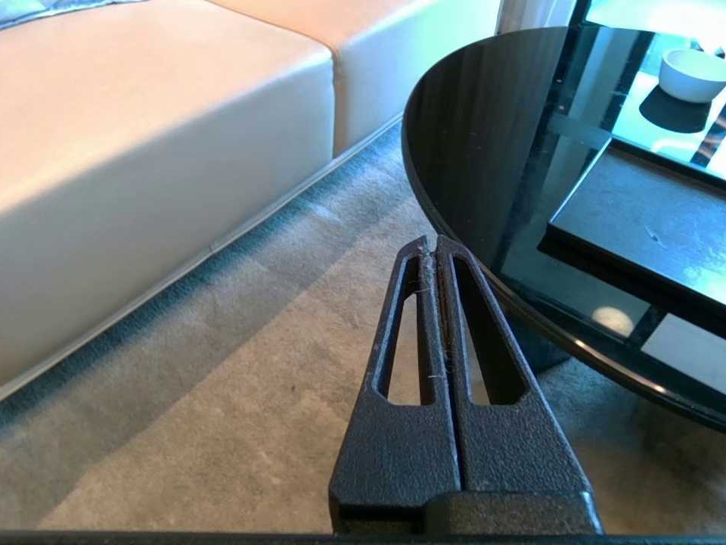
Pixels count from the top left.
spatial distance the round black table at x=465, y=135 to the surface at x=259, y=94: 37.0 cm
spatial distance the surface at x=246, y=219 to the surface at x=311, y=195: 33.4 cm
spatial distance the surface at x=5, y=336 to the surface at x=301, y=306: 50.3 cm
spatial distance the surface at x=147, y=156 to the surface at x=541, y=363: 74.9 cm
depth margin the surface at x=541, y=363 over the round black table at x=465, y=135: 20.4 cm
